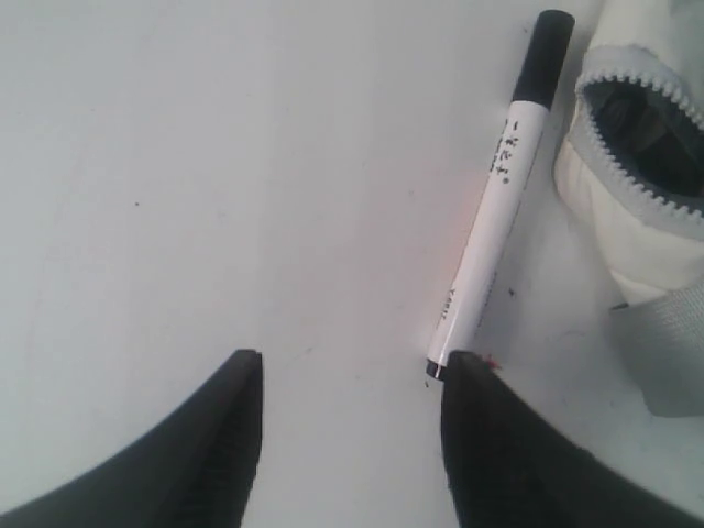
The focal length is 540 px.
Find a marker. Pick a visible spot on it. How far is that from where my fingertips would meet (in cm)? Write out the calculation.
Where the fingertips would meet: at (357, 383), depth ≈ 12.0 cm
Marker: at (495, 220), depth ≈ 18.6 cm
Ahead = object depth - fingertip depth = 18.6 - 12.0 = 6.6 cm
Right of the fingertips ≈ 4.8 cm
Down from the fingertips ≈ -3.8 cm
Distance = sqrt(ahead^2 + right^2 + down^2) = sqrt(6.6^2 + 4.8^2 + (-3.8)^2) = 9.0 cm
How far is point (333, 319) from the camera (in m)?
0.184
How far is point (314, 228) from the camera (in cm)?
18.0
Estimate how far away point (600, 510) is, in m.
0.064
